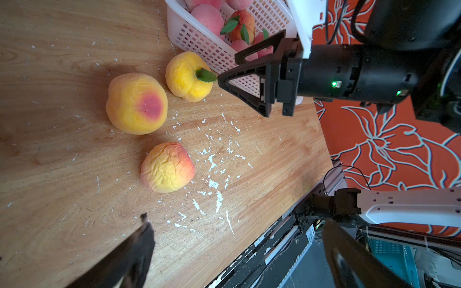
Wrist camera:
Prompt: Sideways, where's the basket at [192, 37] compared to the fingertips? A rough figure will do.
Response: 70 millimetres to the left

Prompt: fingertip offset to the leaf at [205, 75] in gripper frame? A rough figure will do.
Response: 45 millimetres to the left, then 56 millimetres up, then 219 millimetres forward

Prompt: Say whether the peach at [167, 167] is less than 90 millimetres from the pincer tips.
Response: nope

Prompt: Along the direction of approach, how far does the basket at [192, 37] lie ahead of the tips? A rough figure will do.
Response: 266 millimetres

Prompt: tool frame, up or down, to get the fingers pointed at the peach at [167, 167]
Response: down

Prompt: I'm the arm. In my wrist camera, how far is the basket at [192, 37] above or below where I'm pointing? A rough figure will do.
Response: 109 millimetres up

